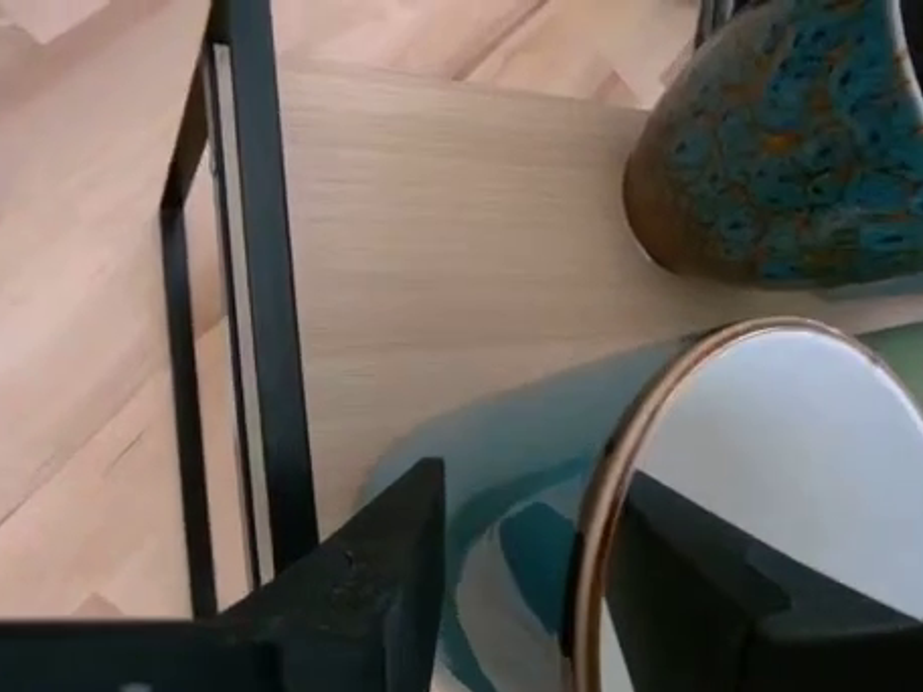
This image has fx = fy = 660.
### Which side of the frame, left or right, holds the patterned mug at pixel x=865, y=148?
Right

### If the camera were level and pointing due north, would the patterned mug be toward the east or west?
East

